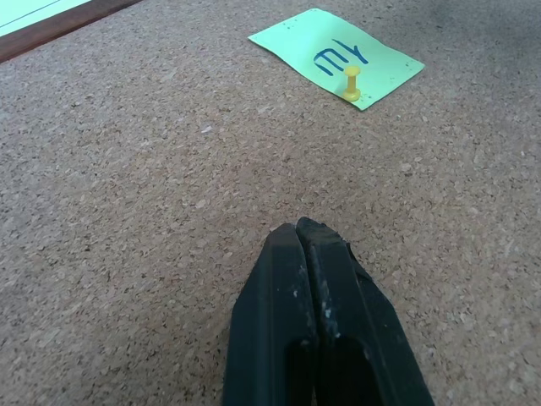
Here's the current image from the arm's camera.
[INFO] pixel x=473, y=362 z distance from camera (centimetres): 8.6
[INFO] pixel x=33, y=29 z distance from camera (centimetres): 17.0
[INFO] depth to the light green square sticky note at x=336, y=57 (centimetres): 16.4
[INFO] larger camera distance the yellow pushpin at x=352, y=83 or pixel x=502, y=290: yellow pushpin at x=352, y=83
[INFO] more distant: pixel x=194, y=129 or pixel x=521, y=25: pixel x=521, y=25
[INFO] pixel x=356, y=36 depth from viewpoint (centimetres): 17.5
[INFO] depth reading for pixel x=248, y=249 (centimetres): 10.4
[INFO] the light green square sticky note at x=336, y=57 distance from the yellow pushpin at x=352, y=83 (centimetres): 3.1
